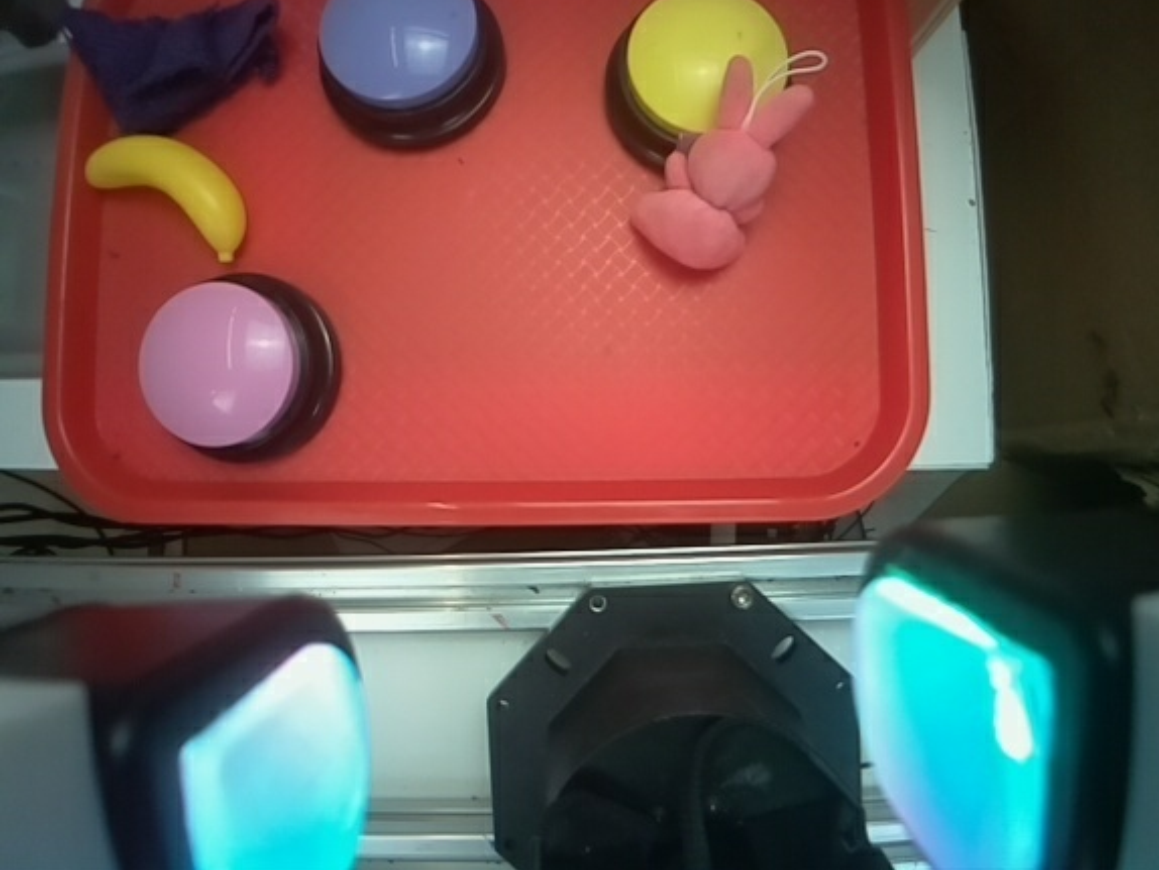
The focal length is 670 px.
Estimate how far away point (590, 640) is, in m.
0.270
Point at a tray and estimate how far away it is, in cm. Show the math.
Location: (546, 376)
Opposite edges: (55, 213), (917, 213)
Span in pixels = 917 - 55 = 862 px
Real span ≈ 40.6 cm
Distance = focal length * real span / span in pixels = 670 * 40.6 / 862 = 31.6 cm
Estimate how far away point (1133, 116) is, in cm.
27.5
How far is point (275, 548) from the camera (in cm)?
30.4
